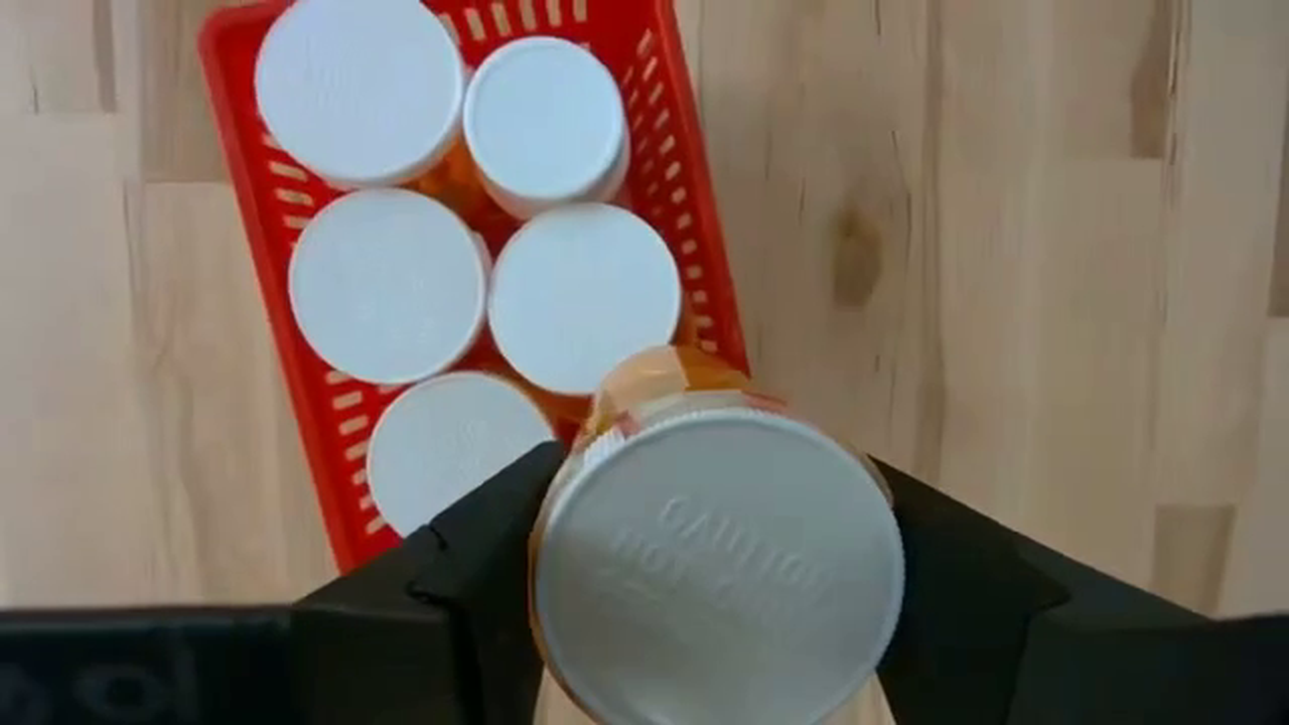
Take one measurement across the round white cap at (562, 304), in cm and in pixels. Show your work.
Physical size: about 4.4 cm
Edge pixels: (500, 345), (661, 241)
Apparent size = sqrt((661 - 500)^2 + (345 - 241)^2) = 192 px
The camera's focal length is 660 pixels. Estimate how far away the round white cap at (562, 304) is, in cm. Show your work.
Depth = focal length * physical size / apparent size = 660 * 4.4 / 192 = 15.1 cm
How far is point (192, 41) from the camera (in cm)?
20.6
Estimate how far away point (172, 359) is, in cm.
21.4
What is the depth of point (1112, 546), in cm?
24.1
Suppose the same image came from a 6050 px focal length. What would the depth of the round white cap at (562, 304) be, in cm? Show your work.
Depth = focal length * physical size / apparent size = 6050 * 4.4 / 192 = 138.6 cm
